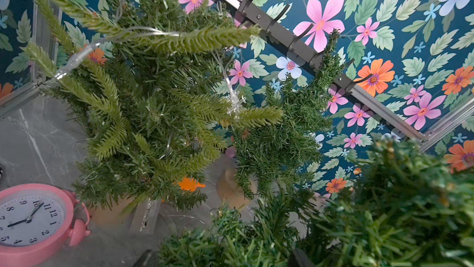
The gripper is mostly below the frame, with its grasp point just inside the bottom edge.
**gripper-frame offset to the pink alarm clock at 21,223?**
left: 28.8 centimeters; down: 13.9 centimeters; forward: 14.9 centimeters

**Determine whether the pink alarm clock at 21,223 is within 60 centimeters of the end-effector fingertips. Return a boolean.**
true

